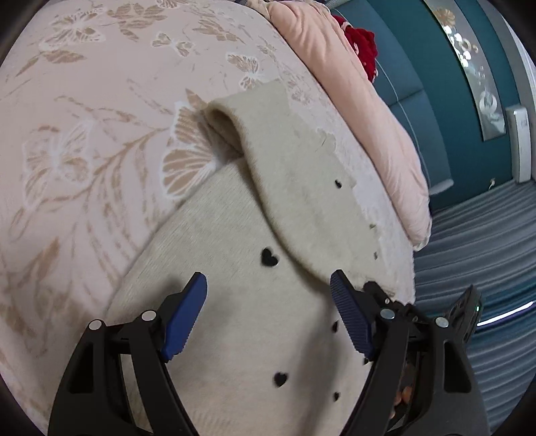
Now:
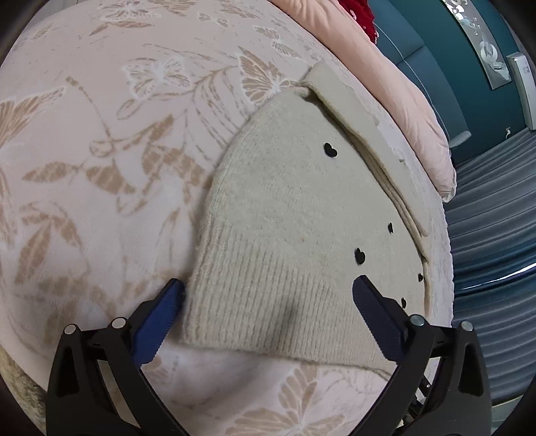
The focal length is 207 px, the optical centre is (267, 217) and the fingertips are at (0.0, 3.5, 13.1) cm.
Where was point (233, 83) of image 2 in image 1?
[151, 163]
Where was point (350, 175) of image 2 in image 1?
[291, 287]
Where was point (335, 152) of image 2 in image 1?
[275, 259]
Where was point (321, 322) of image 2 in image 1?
out of view
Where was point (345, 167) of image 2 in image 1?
[287, 276]
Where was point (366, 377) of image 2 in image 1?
out of view
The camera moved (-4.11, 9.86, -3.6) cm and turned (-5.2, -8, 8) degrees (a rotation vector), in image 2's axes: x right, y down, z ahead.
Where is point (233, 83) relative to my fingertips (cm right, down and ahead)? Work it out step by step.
Same point in image 1: (151, 163)
Lens distortion: too large to triangulate
Depth ≈ 18.3 cm
Right of the camera ≈ -3.5 cm
Down from the camera ≈ -14.3 cm
From the fingertips = (right, down, depth) − fingertips = (-3.5, -14.3, 18.3) − (0.0, 3.5, 13.1) = (-3.5, -17.8, 5.2) cm
Between the fingers? no
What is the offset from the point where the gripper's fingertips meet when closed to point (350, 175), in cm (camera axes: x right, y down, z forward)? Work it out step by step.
Same point in image 1: (291, 287)
Lens distortion: small
Corrected for the turn = (291, 287) rotated by (5.2, 8, -8) degrees = (328, 262)
Shift in y = 262 − 175 = 87 px
Pixels from centre = 262 − 217 = 45 px
Depth = (focal length × move down − pixels from centre × move ahead) ÷ shift = (207 × 9.86 − 45 × (-3.6)) ÷ 87 = (2041.02 − (-162)) ÷ 87 = 2203.02 ÷ 87 = 25.3 cm
Right of the camera ≈ 10.9 cm
Down from the camera ≈ -5.5 cm
From the fingertips = (right, down, depth) − fingertips = (10.9, -5.5, 25.3) − (0.0, 3.5, 13.1) = (10.9, -9.0, 12.2) cm
Between the fingers? no
